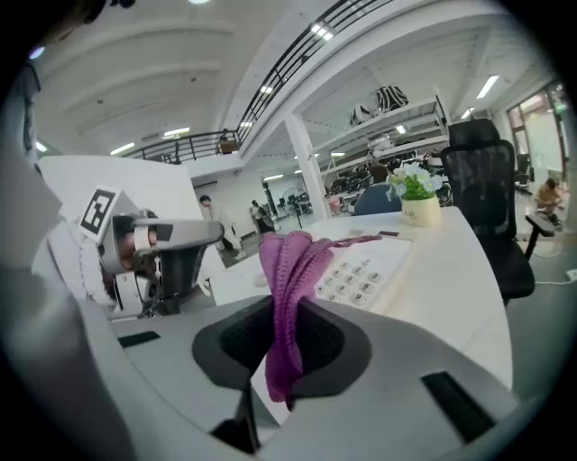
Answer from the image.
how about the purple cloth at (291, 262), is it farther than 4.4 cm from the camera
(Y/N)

Y

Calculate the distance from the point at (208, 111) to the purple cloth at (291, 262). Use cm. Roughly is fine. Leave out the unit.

719

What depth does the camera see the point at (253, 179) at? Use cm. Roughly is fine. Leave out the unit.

546

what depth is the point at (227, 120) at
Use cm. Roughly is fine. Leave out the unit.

505

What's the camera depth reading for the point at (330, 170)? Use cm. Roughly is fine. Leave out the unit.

206

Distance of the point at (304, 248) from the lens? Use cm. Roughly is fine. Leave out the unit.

10

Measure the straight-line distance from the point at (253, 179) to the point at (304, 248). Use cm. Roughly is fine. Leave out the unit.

591

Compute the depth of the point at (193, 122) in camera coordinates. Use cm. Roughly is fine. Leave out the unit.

436

